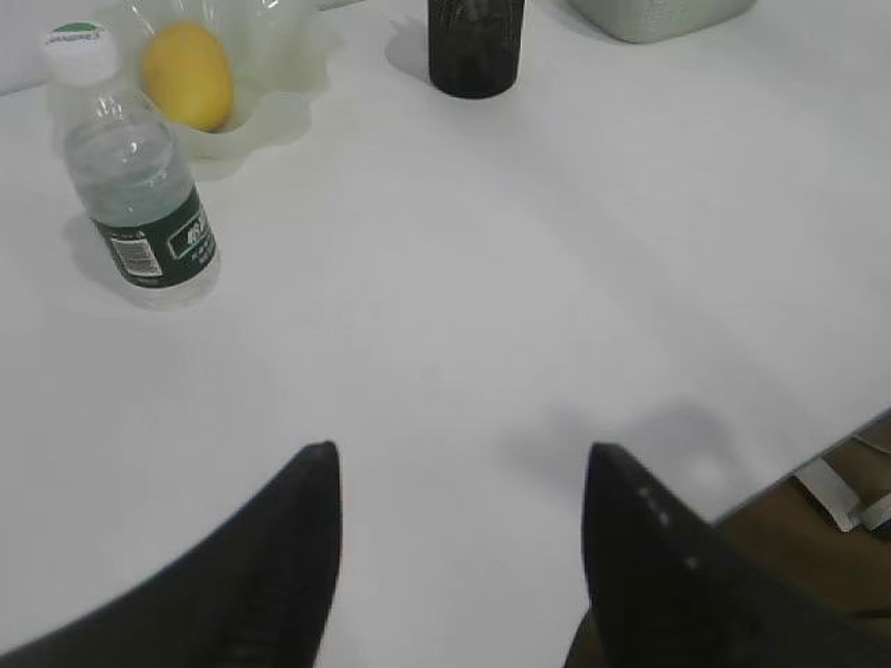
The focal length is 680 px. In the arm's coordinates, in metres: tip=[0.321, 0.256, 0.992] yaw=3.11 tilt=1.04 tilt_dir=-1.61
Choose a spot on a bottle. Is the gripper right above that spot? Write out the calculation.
Bottle: at (128, 170)
Where the gripper would land: below the image
Gap right in the image ≈ -0.169 m
Gap up in the image ≈ 0.230 m
Image right, in the arm's axes = (cos(yaw), sin(yaw)) = (cos(3.11), sin(3.11)) = (-1.000, 0.032)
Image up, in the arm's axes = (-sin(yaw), cos(yaw)) = (-0.032, -1.000)
Move = gap right * image right + gap up * image up = -0.169 * (-1.000, 0.032) + 0.230 * (-0.032, -1.000) = (0.162, -0.235) m
New position = tip + move = (0.321, 0.256) + (0.162, -0.235) = (0.483, 0.021) m
Distance to move = sqrt(0.162^2 + (-0.235)^2) = 0.285 m
Lined up (within 0.02 m)? 0.285 >= 0.02, so no
